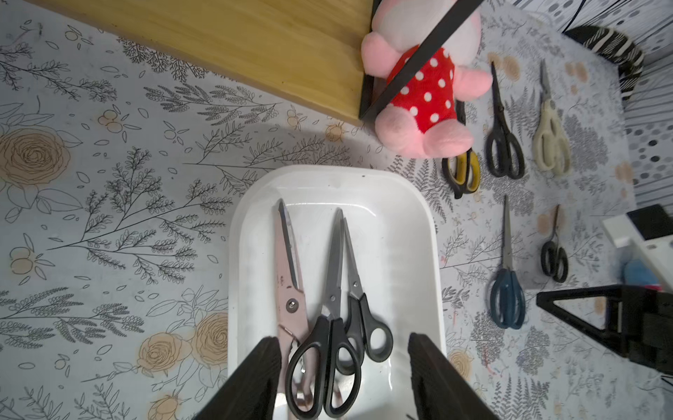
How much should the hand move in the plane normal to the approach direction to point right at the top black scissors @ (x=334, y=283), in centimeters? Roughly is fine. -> left: 1 cm; down: 7 cm
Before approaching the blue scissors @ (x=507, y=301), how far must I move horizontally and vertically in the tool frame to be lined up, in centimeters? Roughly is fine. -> right: 23 cm; down: 16 cm
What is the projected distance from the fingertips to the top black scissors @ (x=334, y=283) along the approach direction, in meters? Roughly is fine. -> 0.11 m
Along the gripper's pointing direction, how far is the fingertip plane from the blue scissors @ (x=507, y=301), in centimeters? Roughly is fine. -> 17 cm
